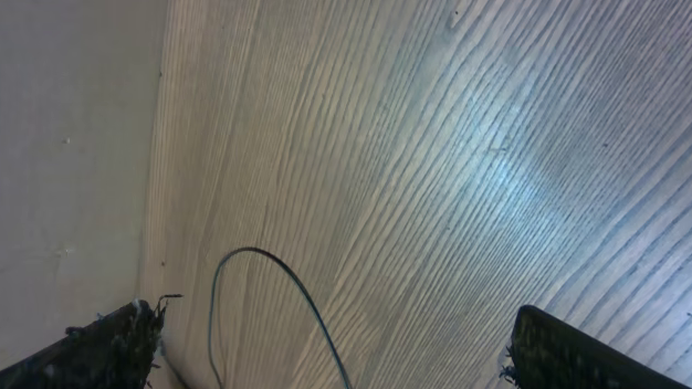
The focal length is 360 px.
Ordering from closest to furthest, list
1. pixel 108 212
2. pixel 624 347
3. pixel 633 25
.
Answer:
pixel 633 25 < pixel 624 347 < pixel 108 212

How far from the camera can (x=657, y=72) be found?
217 millimetres

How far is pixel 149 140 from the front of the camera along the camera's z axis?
0.556 metres

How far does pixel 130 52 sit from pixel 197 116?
0.395ft

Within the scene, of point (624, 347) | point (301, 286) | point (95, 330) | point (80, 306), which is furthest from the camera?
point (80, 306)

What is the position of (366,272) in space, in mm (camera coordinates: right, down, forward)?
(21, 80, 372)

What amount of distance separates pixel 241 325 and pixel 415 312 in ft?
0.945

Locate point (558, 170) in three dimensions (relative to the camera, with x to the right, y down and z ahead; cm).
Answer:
(15.2, -1.7, 25.6)

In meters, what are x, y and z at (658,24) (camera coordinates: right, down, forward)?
(0.185, -0.100, 0.212)

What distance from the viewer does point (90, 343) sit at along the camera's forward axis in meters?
0.069

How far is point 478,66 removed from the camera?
27.2 cm

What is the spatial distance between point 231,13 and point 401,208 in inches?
11.72

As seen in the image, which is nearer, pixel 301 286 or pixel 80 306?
pixel 301 286

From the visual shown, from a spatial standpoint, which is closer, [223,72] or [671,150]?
[671,150]

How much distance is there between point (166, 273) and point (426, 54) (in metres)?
0.559

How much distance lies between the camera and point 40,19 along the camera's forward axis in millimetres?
384

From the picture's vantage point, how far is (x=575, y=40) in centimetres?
23.5

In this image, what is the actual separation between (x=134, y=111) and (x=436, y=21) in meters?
0.445

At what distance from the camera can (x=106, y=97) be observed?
475 mm

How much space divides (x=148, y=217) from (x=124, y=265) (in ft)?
0.381

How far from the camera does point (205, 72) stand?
45.6cm

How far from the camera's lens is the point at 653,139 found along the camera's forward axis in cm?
22.4

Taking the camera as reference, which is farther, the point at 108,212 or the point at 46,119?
the point at 108,212
